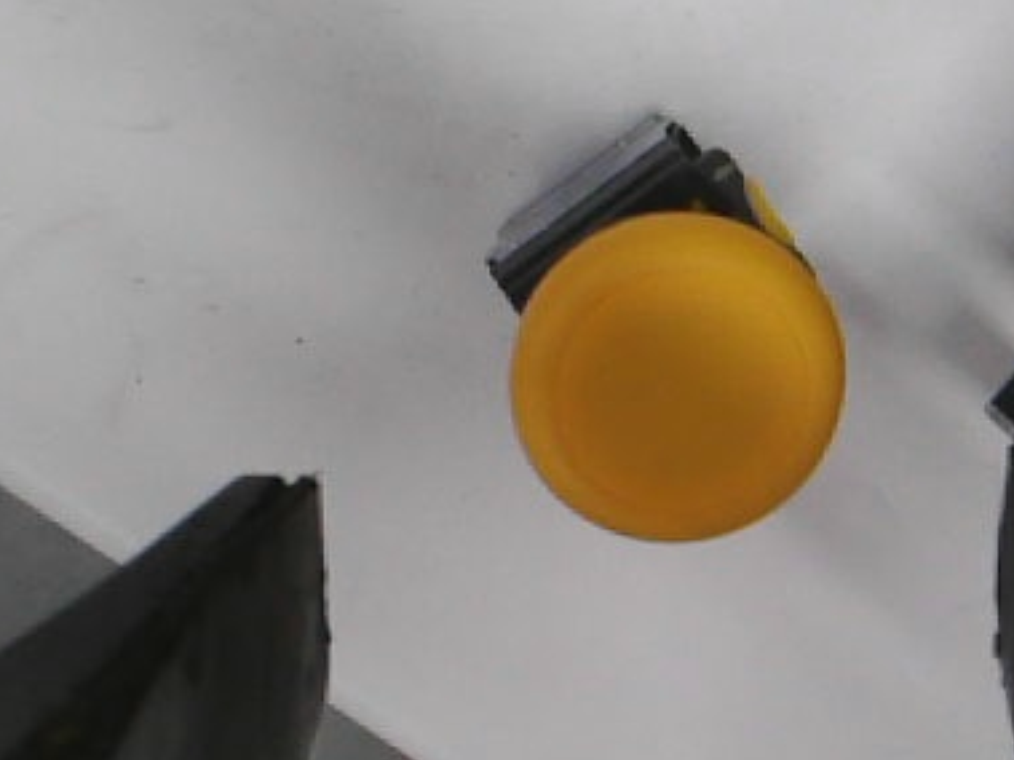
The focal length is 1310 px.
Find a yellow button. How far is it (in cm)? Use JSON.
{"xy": [678, 343], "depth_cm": 14.4}
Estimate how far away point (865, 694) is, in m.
0.241
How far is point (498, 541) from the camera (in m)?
0.228
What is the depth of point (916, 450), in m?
0.231
